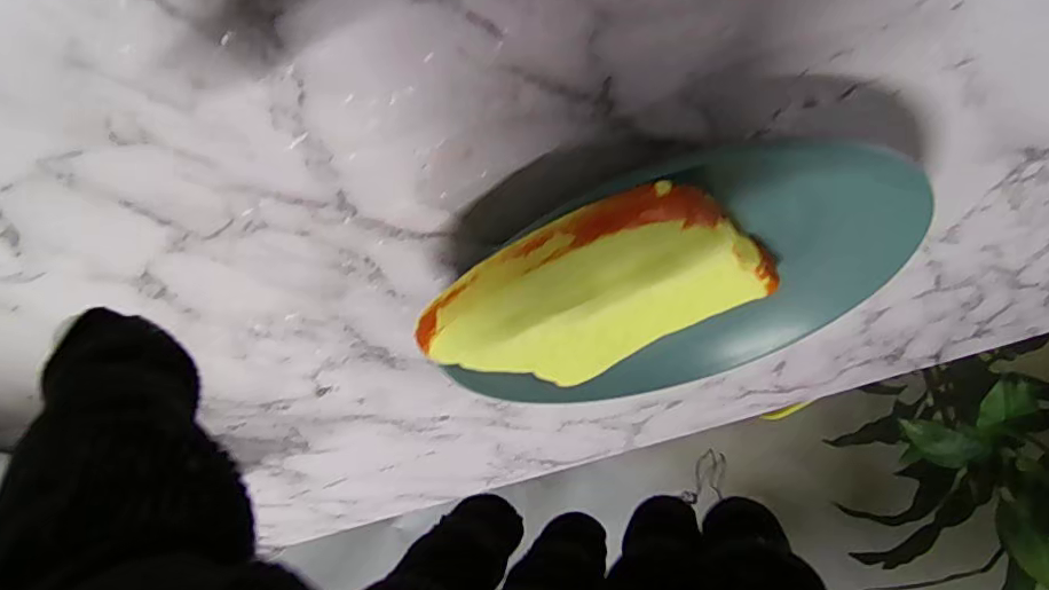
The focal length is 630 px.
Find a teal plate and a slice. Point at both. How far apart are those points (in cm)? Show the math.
Teal plate: pixel (830, 198), depth ≈ 19.7 cm
Slice: pixel (641, 265), depth ≈ 19.6 cm
Offset across the image ≈ 6.4 cm
Depth offset = 19.7 - 19.6 = 0.1 cm
Distance = √(offset across the image² + depth offset²) = √(6.4² + 0.1²) = 6.4 cm
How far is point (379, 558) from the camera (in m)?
0.826
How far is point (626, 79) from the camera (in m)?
0.159
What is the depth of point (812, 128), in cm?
19.0
